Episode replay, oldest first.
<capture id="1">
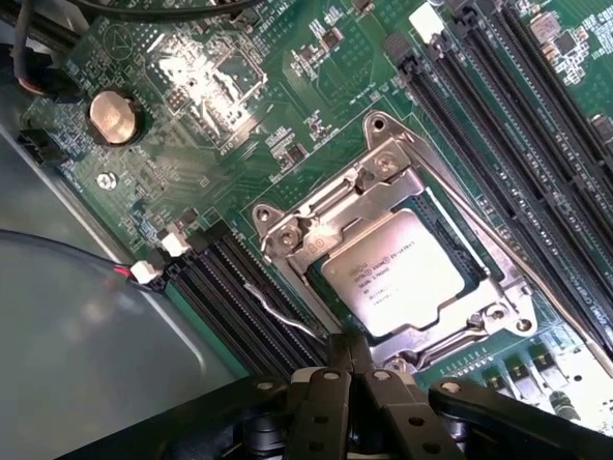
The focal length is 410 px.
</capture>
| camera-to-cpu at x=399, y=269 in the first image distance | 15.1 cm |
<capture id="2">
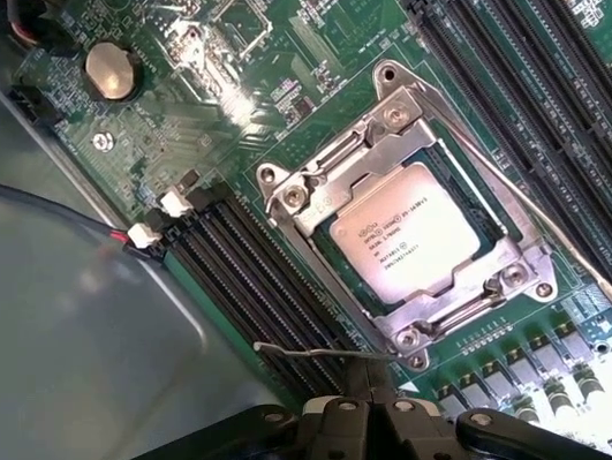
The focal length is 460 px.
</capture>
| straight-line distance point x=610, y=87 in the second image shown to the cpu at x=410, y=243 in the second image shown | 7.8 cm |
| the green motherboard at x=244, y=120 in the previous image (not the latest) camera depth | 15.5 cm |
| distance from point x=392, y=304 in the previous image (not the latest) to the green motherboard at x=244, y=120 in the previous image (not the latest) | 9.0 cm |
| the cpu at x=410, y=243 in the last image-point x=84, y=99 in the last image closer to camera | the cpu at x=410, y=243 in the last image |
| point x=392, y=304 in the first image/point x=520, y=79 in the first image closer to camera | point x=520, y=79 in the first image |
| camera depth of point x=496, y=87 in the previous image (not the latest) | 13.0 cm |
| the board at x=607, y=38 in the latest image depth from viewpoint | 13.5 cm |
